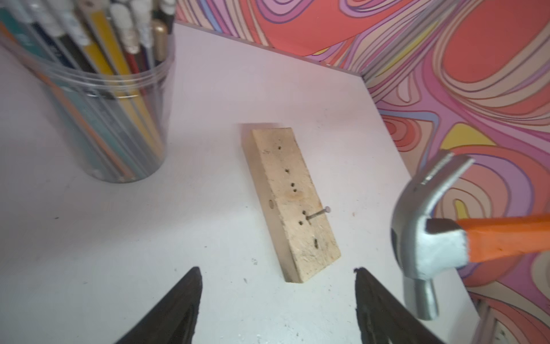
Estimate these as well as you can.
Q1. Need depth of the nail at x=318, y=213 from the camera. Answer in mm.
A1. approximately 283 millimeters

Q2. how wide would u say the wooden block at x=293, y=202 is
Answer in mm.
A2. approximately 87 millimeters

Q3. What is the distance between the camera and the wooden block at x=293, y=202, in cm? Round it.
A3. approximately 27 centimeters

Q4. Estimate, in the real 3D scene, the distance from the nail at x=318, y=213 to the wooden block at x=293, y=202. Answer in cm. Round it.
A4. approximately 4 centimeters

